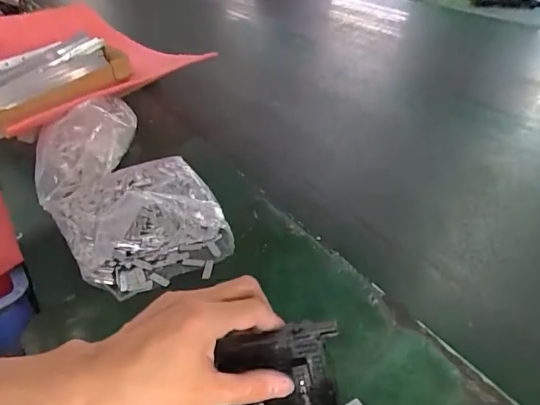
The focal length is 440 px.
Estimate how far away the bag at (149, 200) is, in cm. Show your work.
Opposite edges: (100, 97), (206, 278)
Real size ≈ 27.0 cm
Apparent size = √((206 − 100)² + (278 − 97)²) = 210 px
Distance = focal length × real size / apparent size = 440 × 27.0 / 210 = 56.6 cm
